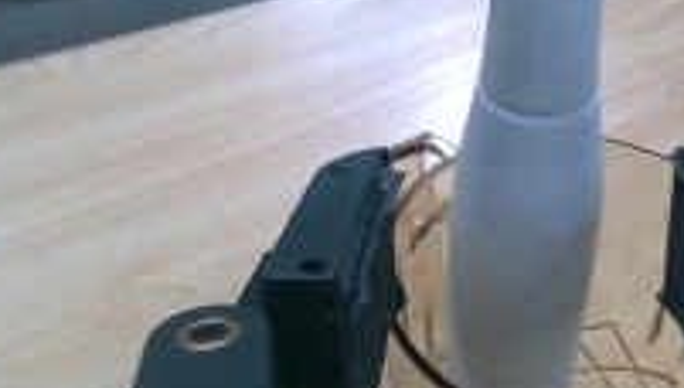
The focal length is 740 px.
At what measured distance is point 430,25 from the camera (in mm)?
397

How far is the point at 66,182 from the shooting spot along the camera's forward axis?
323mm

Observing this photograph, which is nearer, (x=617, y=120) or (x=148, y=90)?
(x=617, y=120)

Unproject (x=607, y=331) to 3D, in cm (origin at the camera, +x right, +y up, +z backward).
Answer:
(7.1, -3.7, -19.0)

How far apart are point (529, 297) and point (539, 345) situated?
17 millimetres

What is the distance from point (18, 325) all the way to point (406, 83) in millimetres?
192

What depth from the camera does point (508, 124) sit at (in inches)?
3.68

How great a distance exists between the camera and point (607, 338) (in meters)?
0.192

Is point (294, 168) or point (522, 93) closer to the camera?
point (522, 93)

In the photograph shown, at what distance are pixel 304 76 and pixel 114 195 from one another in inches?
4.25

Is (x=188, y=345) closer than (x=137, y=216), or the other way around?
(x=188, y=345)

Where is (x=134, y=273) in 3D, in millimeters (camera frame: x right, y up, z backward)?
(-73, -29, -282)

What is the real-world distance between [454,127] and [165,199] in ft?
0.415

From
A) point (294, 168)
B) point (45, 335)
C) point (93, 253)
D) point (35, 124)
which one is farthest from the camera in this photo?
point (35, 124)

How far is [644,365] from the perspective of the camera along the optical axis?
185mm

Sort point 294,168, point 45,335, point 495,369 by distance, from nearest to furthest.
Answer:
point 495,369, point 45,335, point 294,168

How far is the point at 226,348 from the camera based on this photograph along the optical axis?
2.73 inches

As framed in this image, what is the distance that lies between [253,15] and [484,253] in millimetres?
331

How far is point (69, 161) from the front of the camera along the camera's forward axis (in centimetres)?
33.3

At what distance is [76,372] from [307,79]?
173 millimetres

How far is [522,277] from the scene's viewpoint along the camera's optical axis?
107 millimetres

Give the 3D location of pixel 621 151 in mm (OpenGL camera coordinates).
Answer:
(63, 10, -159)

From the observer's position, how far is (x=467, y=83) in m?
0.356
